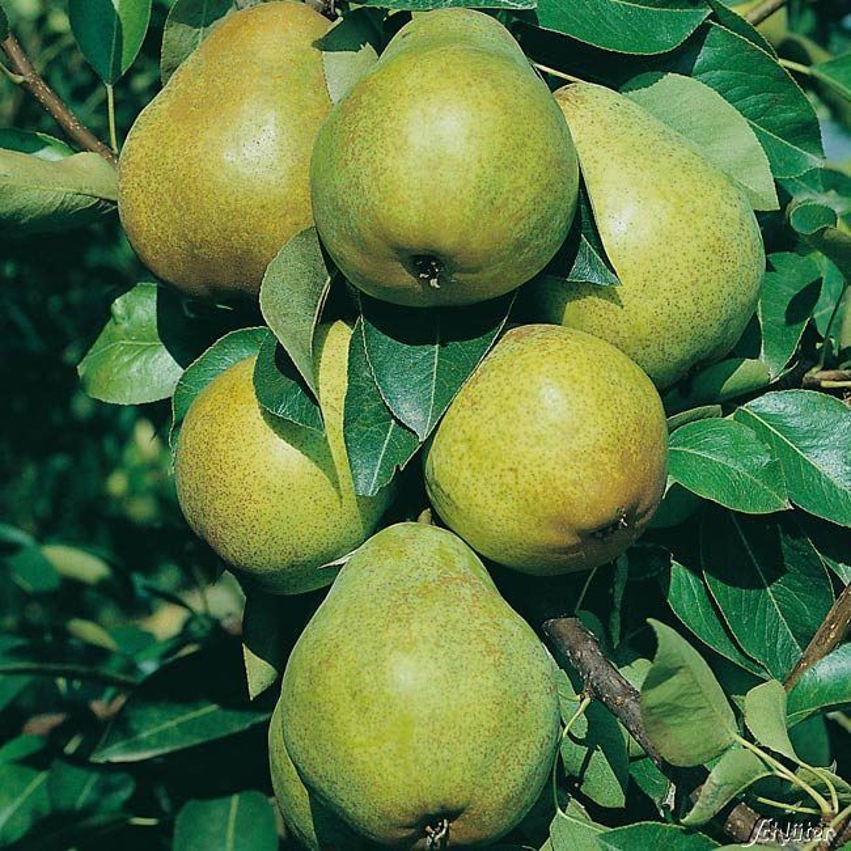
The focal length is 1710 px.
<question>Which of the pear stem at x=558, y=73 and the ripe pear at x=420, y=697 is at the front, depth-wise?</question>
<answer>The ripe pear</answer>
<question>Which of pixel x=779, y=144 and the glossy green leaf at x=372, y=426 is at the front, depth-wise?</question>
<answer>The glossy green leaf at x=372, y=426</answer>
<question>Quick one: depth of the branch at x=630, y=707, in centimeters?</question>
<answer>46 centimetres</answer>
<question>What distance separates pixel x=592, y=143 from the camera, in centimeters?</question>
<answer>51 centimetres</answer>
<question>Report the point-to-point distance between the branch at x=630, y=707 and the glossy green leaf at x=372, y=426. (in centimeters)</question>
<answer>11 centimetres</answer>
